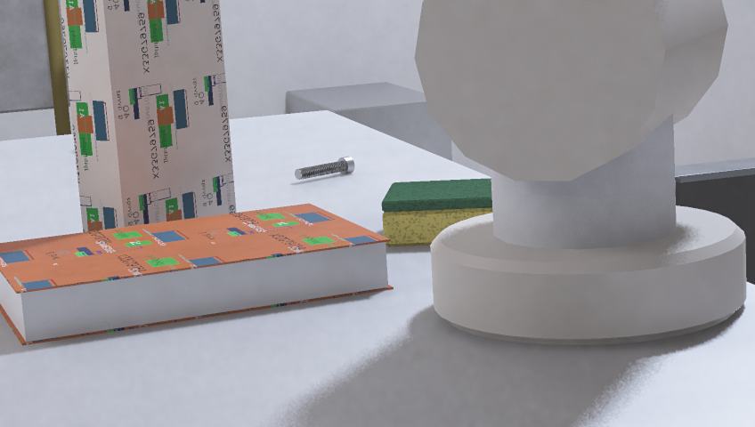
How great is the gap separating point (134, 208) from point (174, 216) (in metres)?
0.030

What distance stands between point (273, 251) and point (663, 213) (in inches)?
7.39

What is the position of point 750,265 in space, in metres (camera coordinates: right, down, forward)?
(0.529, 0.074, 2.174)

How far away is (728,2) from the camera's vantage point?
501.8cm

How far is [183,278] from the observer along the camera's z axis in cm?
70.8

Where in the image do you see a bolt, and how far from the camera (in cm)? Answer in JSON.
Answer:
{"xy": [327, 169], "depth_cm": 108.8}

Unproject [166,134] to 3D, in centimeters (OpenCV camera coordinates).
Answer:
(-11.7, -4.3, 84.6)

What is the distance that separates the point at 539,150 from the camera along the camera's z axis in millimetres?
626

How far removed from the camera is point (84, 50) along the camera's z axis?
82.0cm

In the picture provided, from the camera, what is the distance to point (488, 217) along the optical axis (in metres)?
0.727

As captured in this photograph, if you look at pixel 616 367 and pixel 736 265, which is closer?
pixel 616 367

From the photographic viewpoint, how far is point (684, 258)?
62.7cm

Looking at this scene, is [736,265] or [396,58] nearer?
[736,265]

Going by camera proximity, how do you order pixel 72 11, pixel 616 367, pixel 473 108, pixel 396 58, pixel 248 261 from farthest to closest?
pixel 396 58 → pixel 72 11 → pixel 248 261 → pixel 473 108 → pixel 616 367

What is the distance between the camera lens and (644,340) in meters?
0.628

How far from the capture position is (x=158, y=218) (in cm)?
84.6

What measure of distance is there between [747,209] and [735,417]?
1679 millimetres

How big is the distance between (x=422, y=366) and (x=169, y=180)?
0.284m
